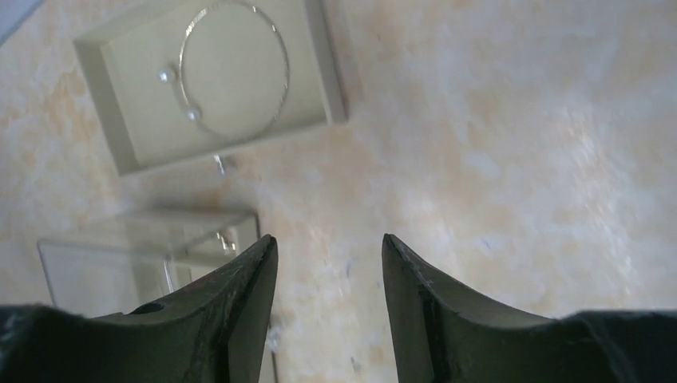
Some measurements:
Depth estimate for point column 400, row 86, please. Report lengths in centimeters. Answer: 24.1
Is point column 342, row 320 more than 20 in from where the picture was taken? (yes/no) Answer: No
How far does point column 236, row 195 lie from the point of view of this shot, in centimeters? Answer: 31.4
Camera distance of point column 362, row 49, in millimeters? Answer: 244
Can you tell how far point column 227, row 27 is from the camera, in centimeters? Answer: 27.6
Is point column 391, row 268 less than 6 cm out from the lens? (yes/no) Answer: No
